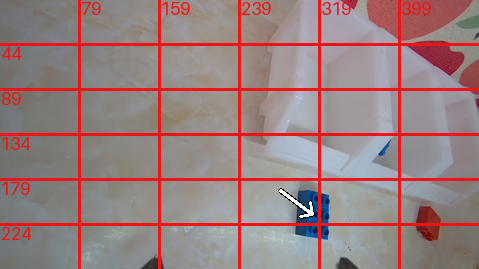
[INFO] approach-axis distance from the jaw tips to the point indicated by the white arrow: 0.11 m
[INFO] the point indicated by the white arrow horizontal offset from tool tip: right: 0.07 m
